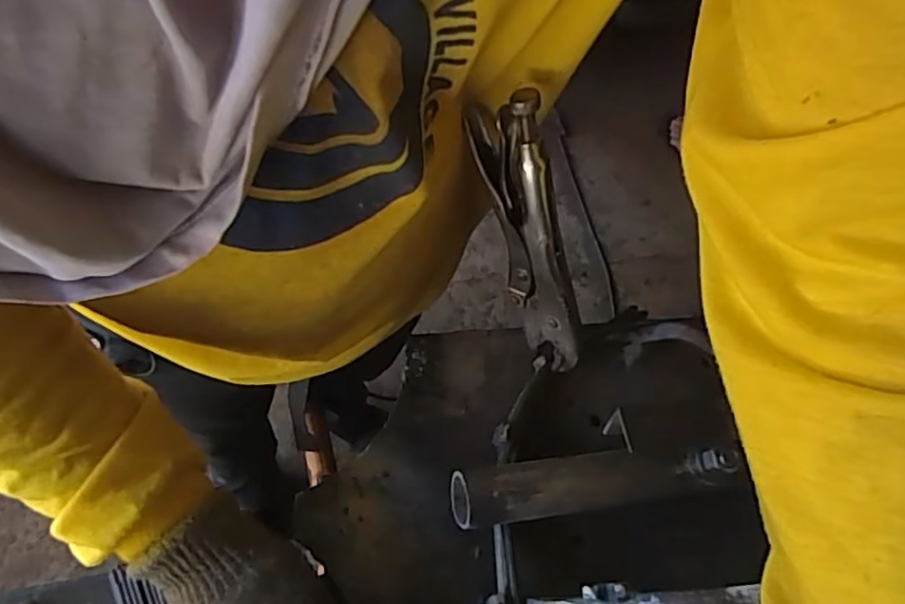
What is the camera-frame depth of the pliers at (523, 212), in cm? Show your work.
Opposite edges: (514, 93), (565, 372)
Physical span parallel to the image plane ~ 15.6 cm
Span in pixels = sqrt((565 - 514)**2 + (372 - 93)**2) = 284 px
Focal length ~ 640 px
Distance from the camera = focal length * physical span / span in pixels = 640 * 15.6 / 284 = 35.2 cm
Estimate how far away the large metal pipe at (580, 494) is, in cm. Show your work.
Opposite edges: (450, 502), (742, 462)
Physical span parallel to the image plane ~ 16.8 cm
Span in pixels = sqrt((742 - 450)**2 + (502 - 462)**2) = 295 px
Distance from the camera = focal length * physical span / span in pixels = 640 * 16.8 / 295 = 36.4 cm
